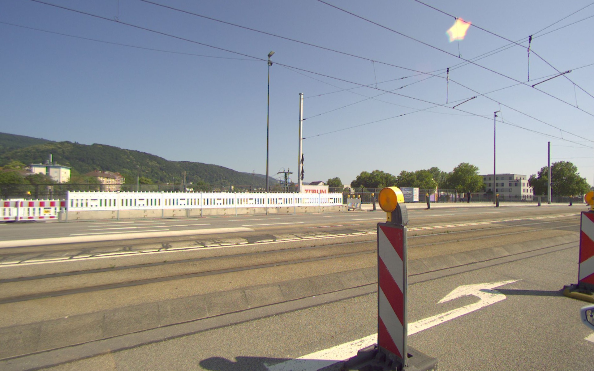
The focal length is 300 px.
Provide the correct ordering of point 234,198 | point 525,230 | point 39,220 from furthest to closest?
point 234,198, point 39,220, point 525,230

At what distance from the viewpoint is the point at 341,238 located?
306 inches

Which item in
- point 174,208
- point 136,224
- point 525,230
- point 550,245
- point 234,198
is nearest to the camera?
point 550,245

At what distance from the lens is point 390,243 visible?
283 inches

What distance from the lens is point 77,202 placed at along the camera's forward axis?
15374 mm

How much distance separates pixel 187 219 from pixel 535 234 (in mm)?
13514

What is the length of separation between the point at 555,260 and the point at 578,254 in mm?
2347

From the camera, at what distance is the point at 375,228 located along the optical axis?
9886 millimetres

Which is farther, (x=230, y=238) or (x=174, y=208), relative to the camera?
(x=174, y=208)

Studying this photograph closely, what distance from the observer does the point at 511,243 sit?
7574 mm

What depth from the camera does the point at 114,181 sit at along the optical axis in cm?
2339

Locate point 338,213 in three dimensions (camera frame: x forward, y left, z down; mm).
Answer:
(19240, -2475, 1564)

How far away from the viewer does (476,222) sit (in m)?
11.9

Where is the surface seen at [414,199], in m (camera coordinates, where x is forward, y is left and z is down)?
(40.63, -15.32, 1.49)

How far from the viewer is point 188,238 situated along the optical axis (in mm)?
7751

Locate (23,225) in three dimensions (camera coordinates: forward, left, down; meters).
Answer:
(12.09, 10.94, 1.45)

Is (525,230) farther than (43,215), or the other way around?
(43,215)

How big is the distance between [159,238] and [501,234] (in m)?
9.43

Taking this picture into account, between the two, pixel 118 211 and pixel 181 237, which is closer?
pixel 181 237

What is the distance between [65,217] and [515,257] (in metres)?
18.2

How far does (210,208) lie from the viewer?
61.3 ft

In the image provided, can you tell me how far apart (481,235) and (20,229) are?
15246 millimetres

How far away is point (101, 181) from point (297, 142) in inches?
611
